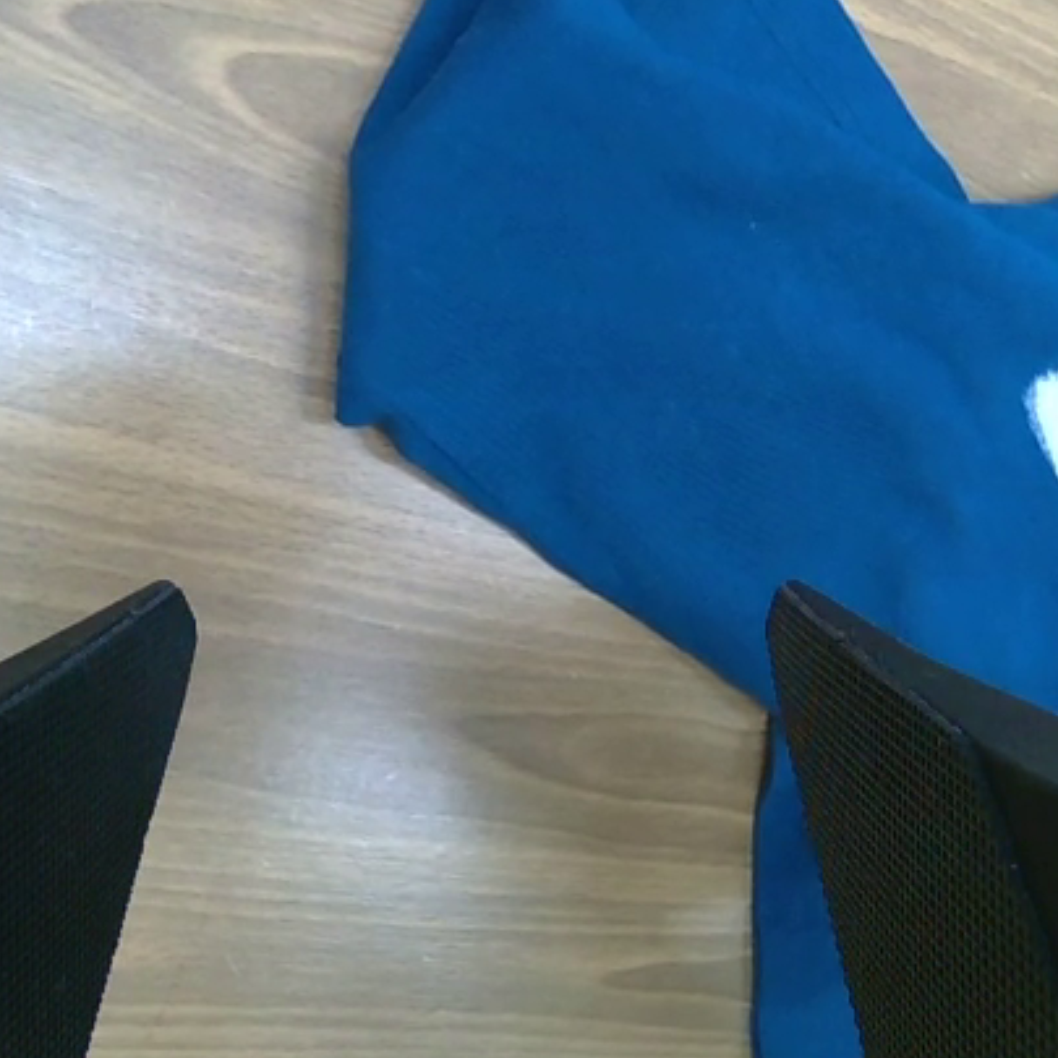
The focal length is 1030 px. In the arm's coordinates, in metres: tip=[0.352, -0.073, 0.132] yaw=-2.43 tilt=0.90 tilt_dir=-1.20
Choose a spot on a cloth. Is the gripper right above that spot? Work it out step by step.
Cloth: pixel (685, 309)
Going straight down, the gripper lands at: (311, 531)
Offset right in the image ≈ 0.094 m
Offset up in the image ≈ 0.057 m
Image right, in the arm's axes = (cos(yaw), sin(yaw)) = (cos(-2.43), sin(-2.43)) = (-0.757, -0.653)
Image up, in the arm's axes = (-sin(yaw), cos(yaw)) = (0.653, -0.757)
Move = offset right × image right + offset up × image up = 0.094 × (-0.757, -0.653) + 0.057 × (0.653, -0.757) = (-0.034, -0.105) m
Goal = tip + move = (0.352, -0.073) + (-0.034, -0.105) = (0.318, -0.178) m
Distance to move = √((-0.034)² + (-0.105)²) = 0.110 m
Lined up (within 0.02 m)? 0.110 ≥ 0.02, so no
